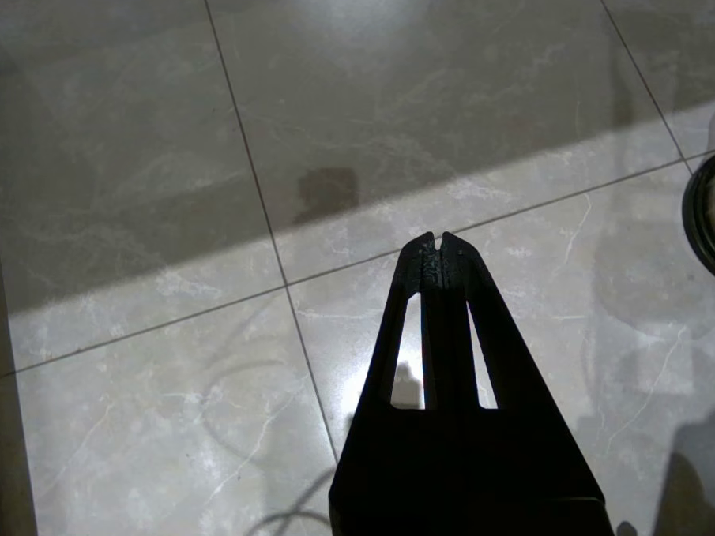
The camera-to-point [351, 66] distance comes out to 81 centimetres.
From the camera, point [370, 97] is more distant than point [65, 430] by 11 centimetres.
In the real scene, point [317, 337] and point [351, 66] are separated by 43 centimetres, point to point.
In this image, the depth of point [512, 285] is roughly 69 centimetres.
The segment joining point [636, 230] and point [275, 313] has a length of 52 centimetres.
